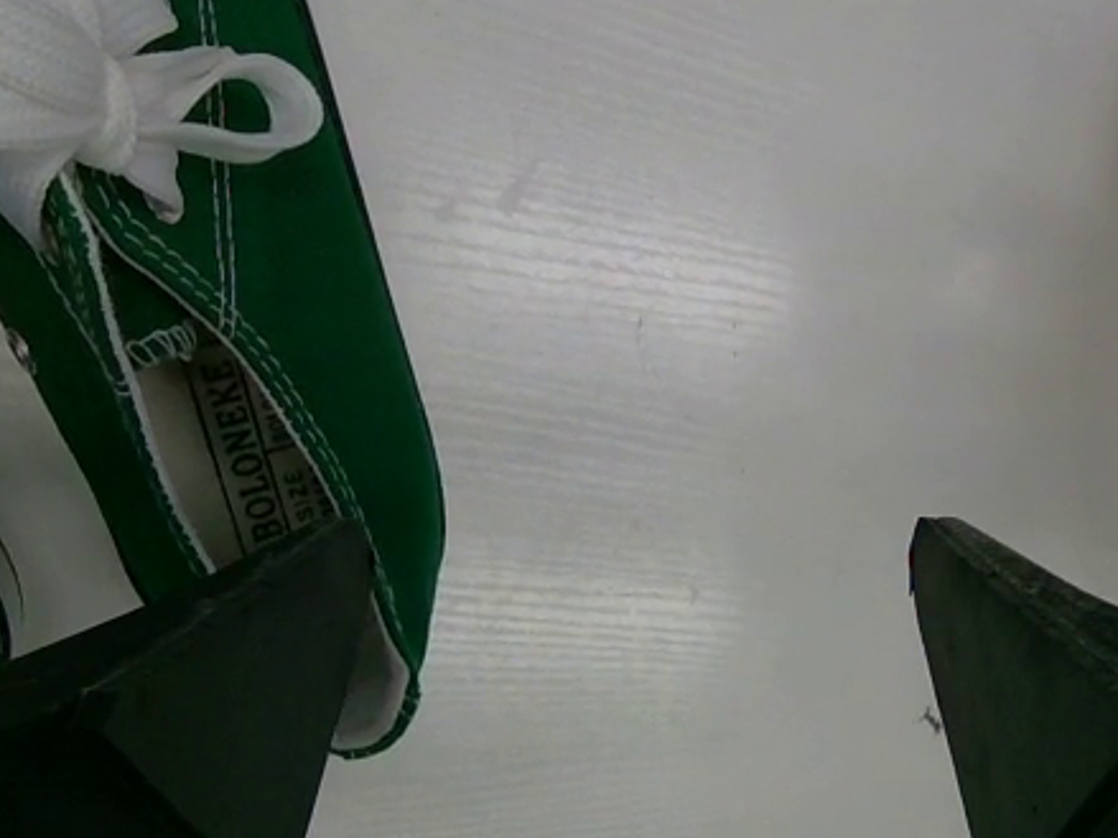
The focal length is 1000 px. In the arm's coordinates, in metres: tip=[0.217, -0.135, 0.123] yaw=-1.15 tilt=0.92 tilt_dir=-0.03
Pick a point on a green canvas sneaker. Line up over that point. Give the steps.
Green canvas sneaker: pixel (164, 235)
Spot straight below the gripper: (455, 468)
Offset right in the image ≈ -0.059 m
Offset up in the image ≈ 0.046 m
Image right, in the arm's axes = (cos(yaw), sin(yaw)) = (cos(-1.15), sin(-1.15)) = (0.408, -0.913)
Image up, in the arm's axes = (-sin(yaw), cos(yaw)) = (0.913, 0.408)
Move = offset right × image right + offset up × image up = -0.059 × (0.408, -0.913) + 0.046 × (0.913, 0.408) = (0.018, 0.073) m
Goal = tip + move = (0.217, -0.135) + (0.018, 0.073) = (0.235, -0.062) m
Distance to move = √(0.018² + 0.073²) = 0.075 m
Lined up to begin with (within 0.02 m)? 0.075 ≥ 0.02, so no
